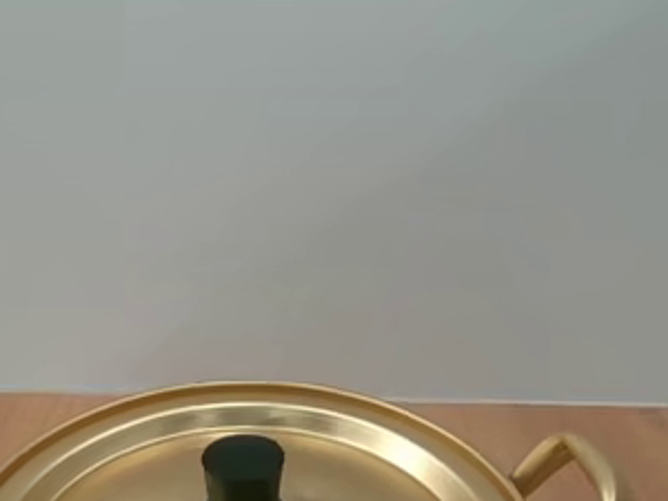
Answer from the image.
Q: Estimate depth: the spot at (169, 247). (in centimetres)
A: 40.8 cm.
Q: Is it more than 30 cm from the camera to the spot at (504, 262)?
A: Yes.
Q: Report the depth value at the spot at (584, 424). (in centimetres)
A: 43.4 cm.
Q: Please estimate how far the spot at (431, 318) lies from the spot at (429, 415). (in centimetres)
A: 5.0 cm.
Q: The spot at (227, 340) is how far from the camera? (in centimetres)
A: 42.8 cm.
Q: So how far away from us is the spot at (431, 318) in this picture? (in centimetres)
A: 43.0 cm.
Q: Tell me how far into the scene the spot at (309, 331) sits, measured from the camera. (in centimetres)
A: 42.9 cm.
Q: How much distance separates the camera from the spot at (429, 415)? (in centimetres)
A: 43.5 cm.
